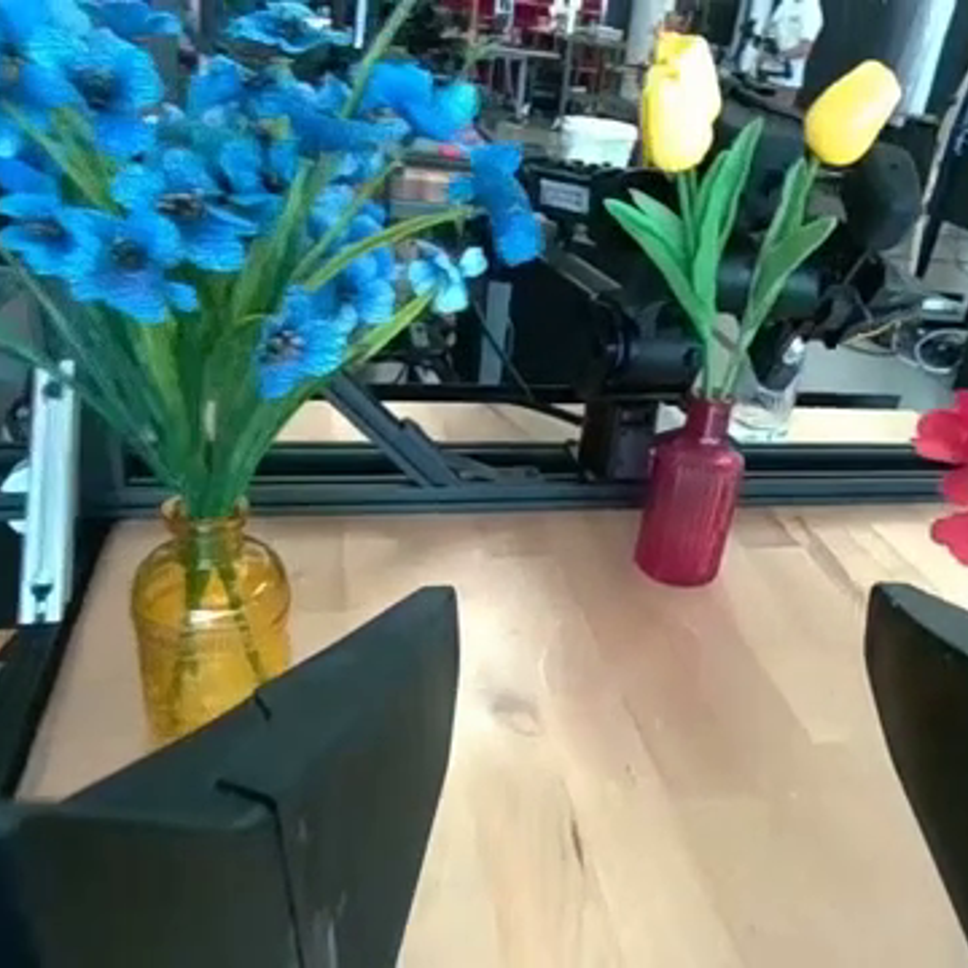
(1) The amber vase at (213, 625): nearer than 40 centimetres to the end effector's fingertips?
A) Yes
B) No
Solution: A) Yes
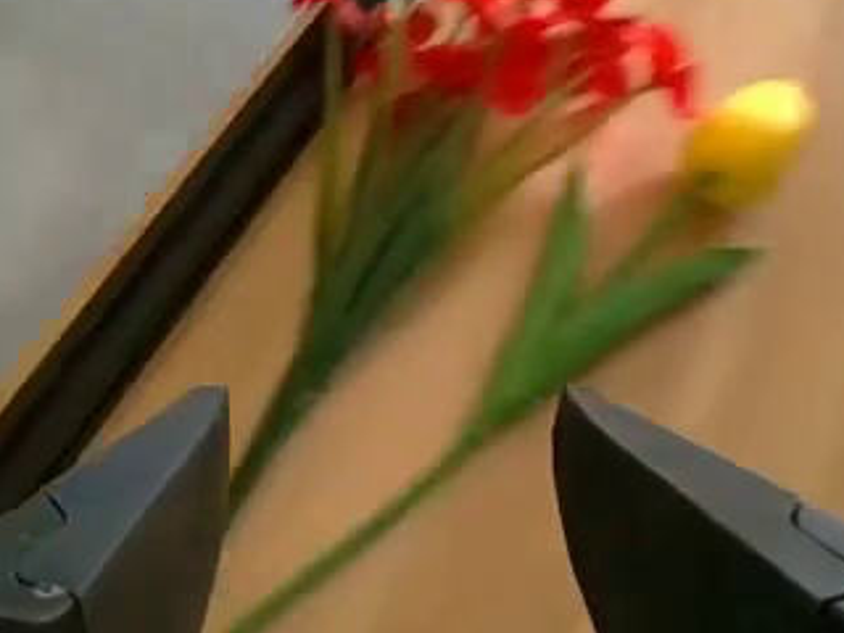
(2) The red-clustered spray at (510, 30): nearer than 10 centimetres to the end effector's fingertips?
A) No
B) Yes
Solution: A) No
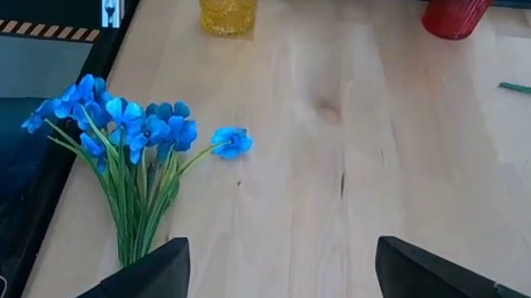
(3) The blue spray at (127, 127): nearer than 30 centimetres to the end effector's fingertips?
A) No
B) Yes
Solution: B) Yes
